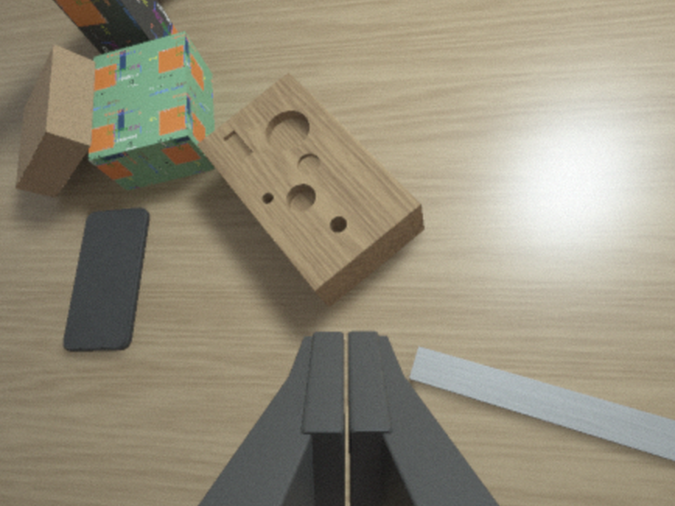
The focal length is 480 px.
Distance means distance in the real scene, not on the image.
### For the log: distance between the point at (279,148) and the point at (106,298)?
21.5 cm

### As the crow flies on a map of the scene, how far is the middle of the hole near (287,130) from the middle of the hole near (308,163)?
4.1 cm

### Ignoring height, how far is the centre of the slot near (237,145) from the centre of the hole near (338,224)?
12.6 cm

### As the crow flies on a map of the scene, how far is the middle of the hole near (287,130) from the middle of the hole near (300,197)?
6.9 cm

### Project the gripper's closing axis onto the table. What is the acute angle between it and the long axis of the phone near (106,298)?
89°

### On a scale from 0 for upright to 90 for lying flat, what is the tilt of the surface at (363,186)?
90°

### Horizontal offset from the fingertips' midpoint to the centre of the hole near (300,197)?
19.4 cm

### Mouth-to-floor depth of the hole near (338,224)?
1.3 cm

